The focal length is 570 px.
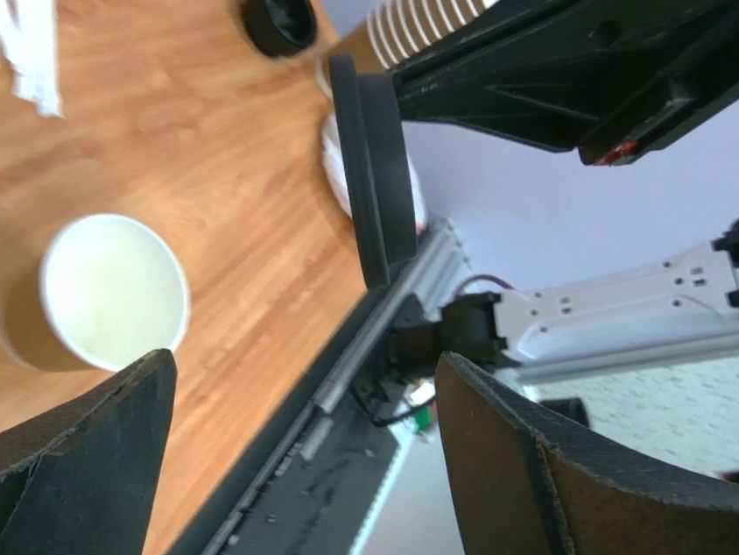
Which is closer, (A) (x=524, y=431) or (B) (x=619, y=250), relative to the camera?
(A) (x=524, y=431)

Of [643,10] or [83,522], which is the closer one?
[83,522]

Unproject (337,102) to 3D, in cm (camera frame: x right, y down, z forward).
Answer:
(-1.1, -5.7, 18.6)

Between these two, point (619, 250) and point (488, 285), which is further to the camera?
point (488, 285)

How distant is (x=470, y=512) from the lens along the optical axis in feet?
0.382

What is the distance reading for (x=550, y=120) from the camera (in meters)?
0.241

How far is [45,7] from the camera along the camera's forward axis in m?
0.396

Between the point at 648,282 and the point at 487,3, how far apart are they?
0.325 metres

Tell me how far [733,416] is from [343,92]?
8.956ft

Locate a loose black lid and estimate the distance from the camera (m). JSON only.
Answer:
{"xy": [279, 10], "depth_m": 0.625}

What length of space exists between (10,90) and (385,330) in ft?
1.468

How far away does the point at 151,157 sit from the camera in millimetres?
452

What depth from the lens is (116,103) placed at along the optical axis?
43.6cm

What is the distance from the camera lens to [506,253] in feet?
3.012

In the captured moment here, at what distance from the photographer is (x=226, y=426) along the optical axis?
449 millimetres

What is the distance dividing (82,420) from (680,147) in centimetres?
82.3

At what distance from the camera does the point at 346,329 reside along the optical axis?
625 mm

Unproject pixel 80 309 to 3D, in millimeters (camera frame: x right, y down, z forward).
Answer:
(-188, 21, 350)
